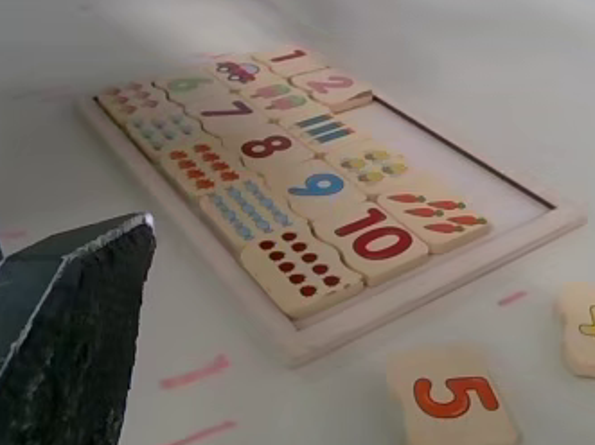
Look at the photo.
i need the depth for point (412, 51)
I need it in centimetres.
38.2
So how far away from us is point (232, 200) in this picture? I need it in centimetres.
26.2
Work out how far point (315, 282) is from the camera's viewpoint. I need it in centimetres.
22.3
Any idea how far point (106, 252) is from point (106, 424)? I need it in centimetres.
2.0
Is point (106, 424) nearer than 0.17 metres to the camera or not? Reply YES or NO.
YES.
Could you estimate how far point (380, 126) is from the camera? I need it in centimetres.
31.1
